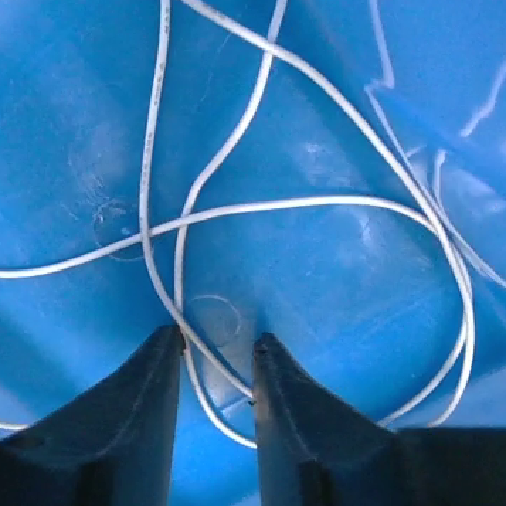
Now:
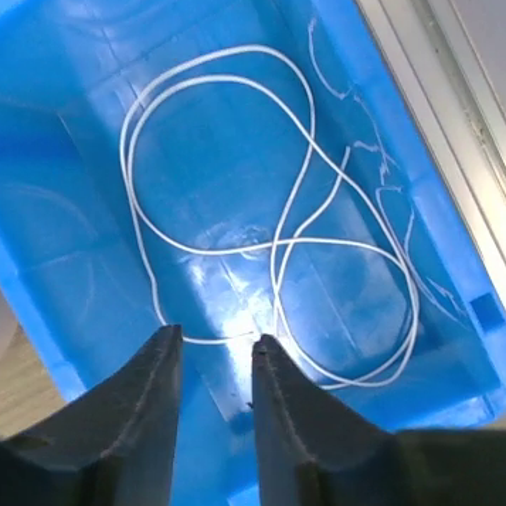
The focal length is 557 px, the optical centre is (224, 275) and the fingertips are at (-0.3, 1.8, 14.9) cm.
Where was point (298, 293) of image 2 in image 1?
[229, 314]
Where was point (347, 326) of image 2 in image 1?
[339, 353]
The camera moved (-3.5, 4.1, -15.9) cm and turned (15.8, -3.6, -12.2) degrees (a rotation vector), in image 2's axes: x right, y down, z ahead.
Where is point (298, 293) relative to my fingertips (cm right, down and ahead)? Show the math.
Same point in image 1: (229, 314)
Lens distortion: small
With the camera's turn undone = (229, 314) rotated by (-15.8, 3.6, 12.2) degrees = (239, 479)
Disparity in y = 479 - 293 = 186 px
Pixels from centre = 479 - 275 = 204 px
Depth = (focal length * move down - pixels from centre * move ahead) / disparity = (557 * 4.1 - 204 * (-15.9)) / 186 = (2283.7 - (-3243.6)) / 186 = 5527.3 / 186 = 29.7 cm
Right of the camera = (x - centre x) * depth / focal length = (298 - 224) * 29.7 / 557 = 3.9 cm
Down from the camera = (y - centre y) * depth / focal length = (293 - 275) * 29.7 / 557 = 1.0 cm
From the fingertips = (right, down, depth) - fingertips = (3.9, 1.0, 29.7) - (-0.3, 1.8, 14.9) = (4.2, -0.8, 14.8) cm
Between the fingers? no
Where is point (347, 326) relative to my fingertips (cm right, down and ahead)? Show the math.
Same point in image 1: (339, 353)
Lens distortion: small
With the camera's turn undone = (339, 353) rotated by (-15.8, 3.6, 12.2) degrees = (349, 552)
Disparity in y = 552 - 326 = 226 px
Pixels from centre = 552 - 275 = 277 px
Depth = (focal length * move down - pixels from centre * move ahead) / disparity = (557 * 4.1 - 277 * (-15.9)) / 226 = (2283.7 - (-4404.3)) / 226 = 6688 / 226 = 29.6 cm
Right of the camera = (x - centre x) * depth / focal length = (347 - 224) * 29.6 / 557 = 6.5 cm
Down from the camera = (y - centre y) * depth / focal length = (326 - 275) * 29.6 / 557 = 2.7 cm
From the fingertips = (right, down, depth) - fingertips = (6.5, 2.7, 29.6) - (-0.3, 1.8, 14.9) = (6.8, 0.9, 14.7) cm
Between the fingers? no
